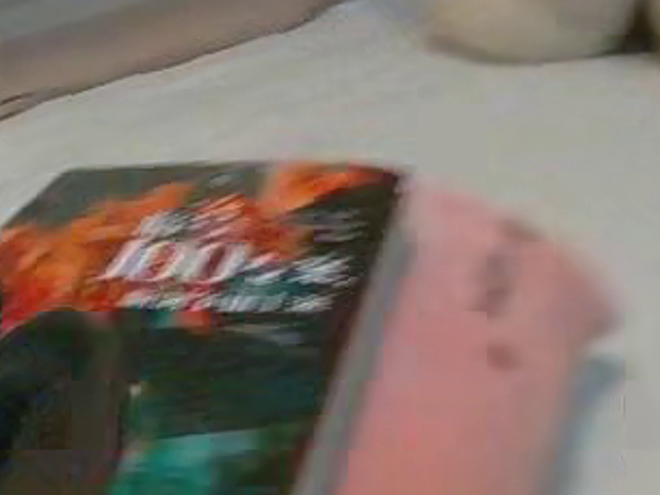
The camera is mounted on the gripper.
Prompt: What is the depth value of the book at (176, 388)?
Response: In camera coordinates, the book at (176, 388) has a depth of 9.0 inches.

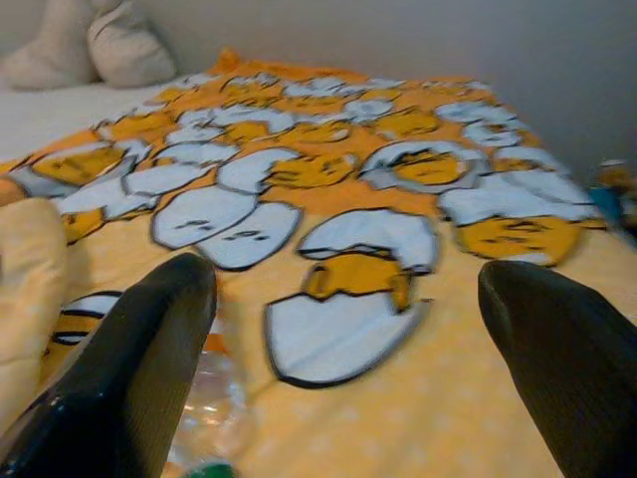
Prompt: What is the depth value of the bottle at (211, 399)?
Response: In camera coordinates, the bottle at (211, 399) has a depth of 10.2 inches.

